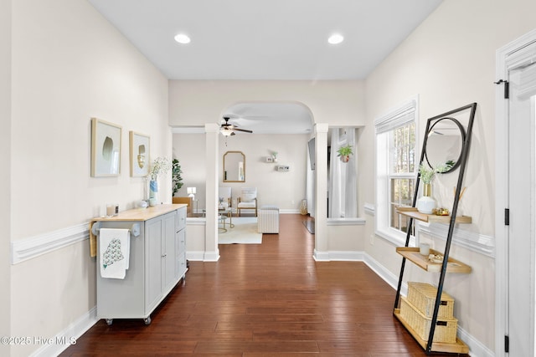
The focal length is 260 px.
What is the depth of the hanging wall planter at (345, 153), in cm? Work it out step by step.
Edge pixels: (345, 144), (345, 162)
Physical size ≈ 30.8 cm
Apparent size = 162 − 144 = 18 px
Depth = focal length × physical size ÷ apparent size = 260 × 30.8 ÷ 18 = 444.9 cm
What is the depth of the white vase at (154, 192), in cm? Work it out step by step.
Edge pixels: (153, 179), (153, 205)
Physical size ≈ 33.3 cm
Apparent size = 205 − 179 = 26 px
Depth = focal length × physical size ÷ apparent size = 260 × 33.3 ÷ 26 = 333.0 cm
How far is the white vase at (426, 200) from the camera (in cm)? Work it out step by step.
Edge pixels: (427, 183), (427, 214)
Physical size ≈ 27.5 cm
Apparent size = 214 − 183 = 31 px
Depth = focal length × physical size ÷ apparent size = 260 × 27.5 ÷ 31 = 230.6 cm
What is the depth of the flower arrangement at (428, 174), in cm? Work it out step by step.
Edge pixels: (425, 164), (425, 183)
Physical size ≈ 17.4 cm
Apparent size = 183 − 164 = 19 px
Depth = focal length × physical size ÷ apparent size = 260 × 17.4 ÷ 19 = 238.1 cm
